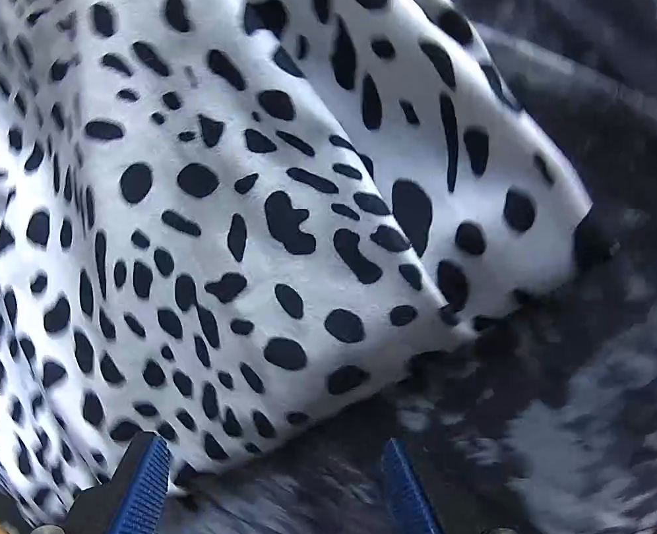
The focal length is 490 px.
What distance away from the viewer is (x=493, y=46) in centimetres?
13.6

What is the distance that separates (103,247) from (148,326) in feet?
0.111

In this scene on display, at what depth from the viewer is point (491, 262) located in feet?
0.446

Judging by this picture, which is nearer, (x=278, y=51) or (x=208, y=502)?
(x=278, y=51)

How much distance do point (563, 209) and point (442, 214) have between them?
0.113 feet

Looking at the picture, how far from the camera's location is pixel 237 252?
154 millimetres

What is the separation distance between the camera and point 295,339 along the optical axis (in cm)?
15.4

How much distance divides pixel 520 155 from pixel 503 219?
0.061 ft

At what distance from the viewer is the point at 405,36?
120mm

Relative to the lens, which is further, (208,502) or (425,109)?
(208,502)

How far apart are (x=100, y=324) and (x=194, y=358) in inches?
1.73

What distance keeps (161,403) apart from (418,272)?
0.117 m

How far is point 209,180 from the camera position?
0.499ft

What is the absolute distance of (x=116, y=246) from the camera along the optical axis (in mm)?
163

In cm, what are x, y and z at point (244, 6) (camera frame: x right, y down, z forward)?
(-2.3, -7.9, 13.2)

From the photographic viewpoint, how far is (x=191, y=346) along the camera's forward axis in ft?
0.563

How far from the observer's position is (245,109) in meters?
0.142

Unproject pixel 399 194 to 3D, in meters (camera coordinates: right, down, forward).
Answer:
(0.020, -0.021, 0.140)

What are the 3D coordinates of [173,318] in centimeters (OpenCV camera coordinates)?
(-5.5, 1.8, 17.0)

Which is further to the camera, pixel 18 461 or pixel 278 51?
pixel 18 461

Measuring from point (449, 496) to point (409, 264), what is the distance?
7.5 cm
